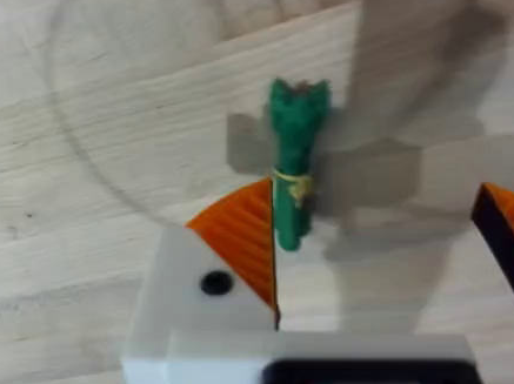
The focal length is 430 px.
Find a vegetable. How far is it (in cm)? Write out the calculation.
Position in the image: (294, 159)
Endpoints: (299, 83), (299, 246)
Apparent size = 246 − 83 = 163 px
True size ≈ 9.8 cm
Distance from the camera = focal length × true size / apparent size = 430 × 9.8 / 163 = 25.9 cm
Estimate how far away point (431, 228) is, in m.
0.282
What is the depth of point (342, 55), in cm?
24.3
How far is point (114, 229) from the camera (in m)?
0.306
